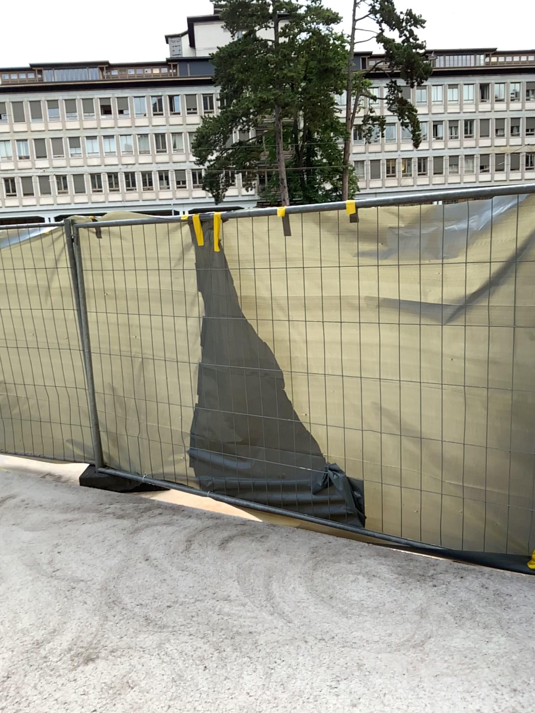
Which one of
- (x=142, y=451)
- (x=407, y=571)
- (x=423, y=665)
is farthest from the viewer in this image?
(x=142, y=451)

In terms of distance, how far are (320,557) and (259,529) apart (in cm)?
49

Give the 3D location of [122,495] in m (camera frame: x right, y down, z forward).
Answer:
(-0.99, 0.96, 4.03)

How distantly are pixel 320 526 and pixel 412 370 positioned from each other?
105cm

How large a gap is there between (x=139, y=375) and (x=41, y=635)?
2.12 metres

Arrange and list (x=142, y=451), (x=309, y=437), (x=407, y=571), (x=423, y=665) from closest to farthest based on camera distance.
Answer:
(x=423, y=665) < (x=407, y=571) < (x=309, y=437) < (x=142, y=451)

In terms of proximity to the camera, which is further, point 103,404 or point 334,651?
point 103,404

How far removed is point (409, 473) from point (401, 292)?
3.33 feet

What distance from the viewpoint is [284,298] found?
3.46 meters

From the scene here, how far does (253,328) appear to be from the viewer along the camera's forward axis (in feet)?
11.9

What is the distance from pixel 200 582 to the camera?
2.82 meters

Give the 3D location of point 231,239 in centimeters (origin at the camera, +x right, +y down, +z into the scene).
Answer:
(-22, -67, 348)

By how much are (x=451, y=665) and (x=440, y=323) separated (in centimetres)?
153

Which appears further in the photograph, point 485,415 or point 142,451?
point 142,451

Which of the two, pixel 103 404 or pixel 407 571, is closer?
pixel 407 571

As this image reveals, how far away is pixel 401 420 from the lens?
10.8 feet

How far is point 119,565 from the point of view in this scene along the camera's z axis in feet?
9.96

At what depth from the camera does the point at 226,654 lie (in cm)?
228

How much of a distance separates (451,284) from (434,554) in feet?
4.39

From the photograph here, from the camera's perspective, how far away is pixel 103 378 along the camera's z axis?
4559 mm

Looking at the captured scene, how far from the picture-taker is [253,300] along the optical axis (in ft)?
11.7

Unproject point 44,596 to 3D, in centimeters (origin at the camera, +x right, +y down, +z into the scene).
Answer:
(-106, 114, 281)

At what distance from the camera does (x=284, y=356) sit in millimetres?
3600
